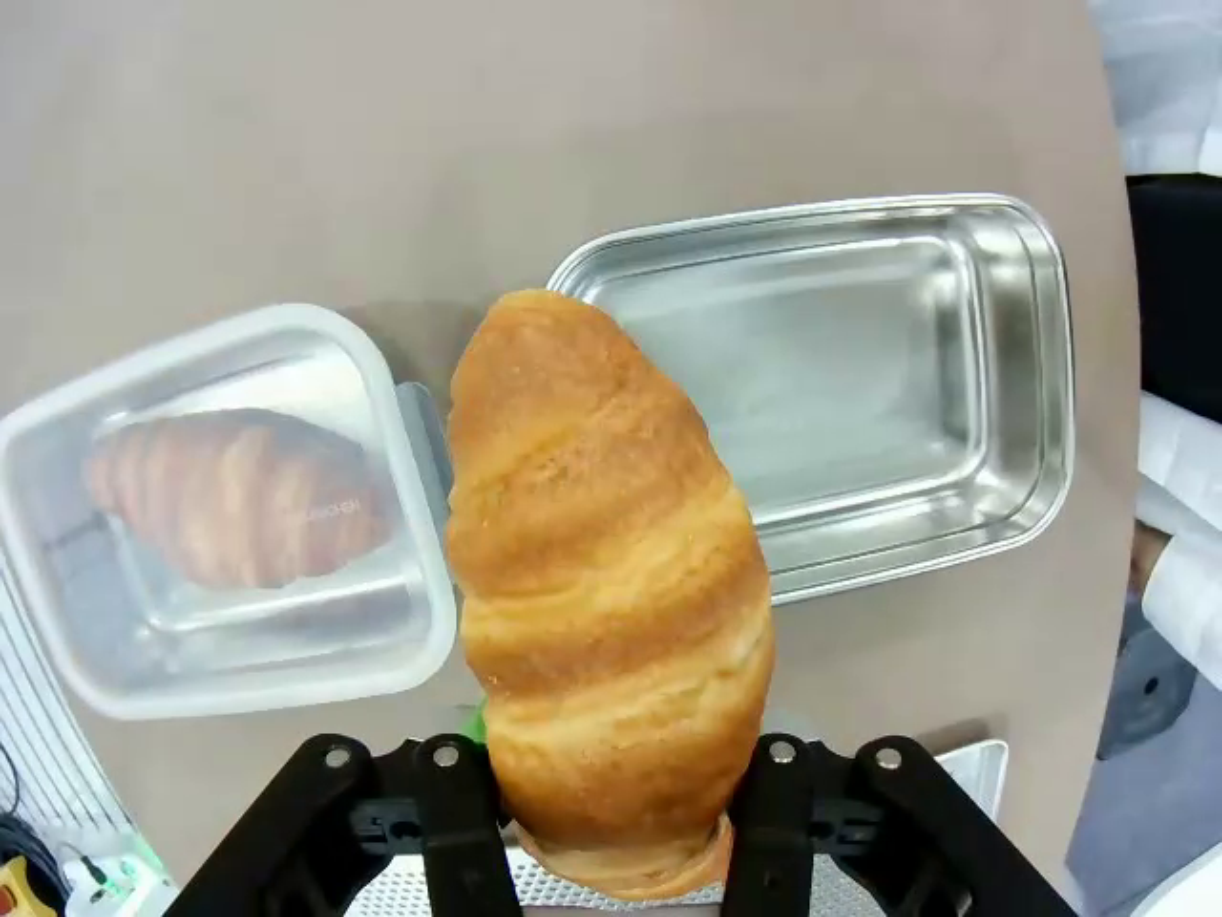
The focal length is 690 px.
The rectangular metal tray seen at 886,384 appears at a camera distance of 26.4 centimetres.
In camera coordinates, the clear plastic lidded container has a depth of 23.3 centimetres.
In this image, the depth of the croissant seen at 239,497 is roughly 23.3 centimetres.
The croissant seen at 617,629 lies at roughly 9.3 centimetres from the camera.
